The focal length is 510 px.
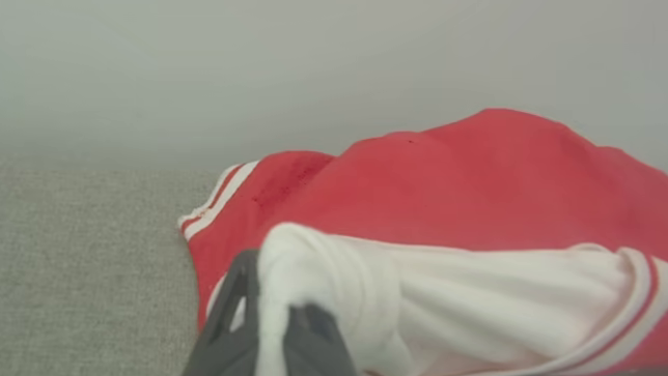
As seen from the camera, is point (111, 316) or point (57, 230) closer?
point (111, 316)

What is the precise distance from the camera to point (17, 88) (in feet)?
1.275

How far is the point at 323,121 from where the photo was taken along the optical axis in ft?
1.382

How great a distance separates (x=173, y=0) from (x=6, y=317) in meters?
0.256

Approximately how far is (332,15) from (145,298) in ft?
0.824

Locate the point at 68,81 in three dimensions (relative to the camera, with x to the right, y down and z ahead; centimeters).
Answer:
(-20.8, -8.5, 38.8)

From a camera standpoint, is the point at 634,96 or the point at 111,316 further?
the point at 634,96

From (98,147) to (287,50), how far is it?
186 millimetres

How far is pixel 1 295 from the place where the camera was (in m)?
0.182

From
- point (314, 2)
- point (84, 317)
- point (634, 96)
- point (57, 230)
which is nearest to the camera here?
point (84, 317)

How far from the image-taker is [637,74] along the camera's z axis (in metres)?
0.412

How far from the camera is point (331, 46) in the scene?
383 millimetres

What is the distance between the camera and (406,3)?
36.8 cm

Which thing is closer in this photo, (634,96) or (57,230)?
(57,230)

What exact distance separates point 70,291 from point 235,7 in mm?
242

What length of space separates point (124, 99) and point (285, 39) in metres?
0.139

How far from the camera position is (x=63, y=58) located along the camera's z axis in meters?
0.377

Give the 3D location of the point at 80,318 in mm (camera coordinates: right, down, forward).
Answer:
(-97, 49, 183)

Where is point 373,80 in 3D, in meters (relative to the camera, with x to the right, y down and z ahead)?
(0.029, -0.083, 0.402)

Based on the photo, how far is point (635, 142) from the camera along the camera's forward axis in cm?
45.1

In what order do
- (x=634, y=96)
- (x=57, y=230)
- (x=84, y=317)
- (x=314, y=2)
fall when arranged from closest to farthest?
(x=84, y=317) → (x=57, y=230) → (x=314, y=2) → (x=634, y=96)

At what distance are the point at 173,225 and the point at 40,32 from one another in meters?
0.229

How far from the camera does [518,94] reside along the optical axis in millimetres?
416
